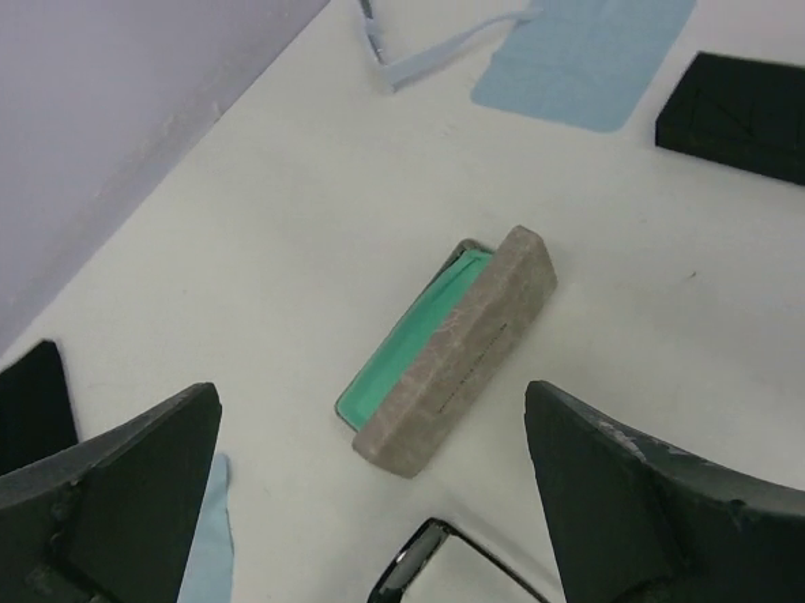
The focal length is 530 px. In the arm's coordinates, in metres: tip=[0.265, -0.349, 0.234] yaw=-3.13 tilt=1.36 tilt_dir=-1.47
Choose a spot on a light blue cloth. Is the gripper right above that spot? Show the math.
Light blue cloth: pixel (576, 67)
Spot straight below the gripper: (500, 500)
Error right in the image ≈ 0.102 m
Error up in the image ≈ 0.327 m
Image right, in the arm's axes = (cos(yaw), sin(yaw)) = (cos(-3.13), sin(-3.13)) = (-1.000, -0.012)
Image up, in the arm's axes = (-sin(yaw), cos(yaw)) = (0.012, -1.000)
Move = error right × image right + error up × image up = 0.102 × (-1.000, -0.012) + 0.327 × (0.012, -1.000) = (-0.098, -0.328) m
Goal = tip + move = (0.265, -0.349) + (-0.098, -0.328) = (0.167, -0.677) m
Length of the move = √((-0.098)² + (-0.328)²) = 0.342 m
Lined up (within 0.02 m)? 0.342 ≥ 0.02, so no
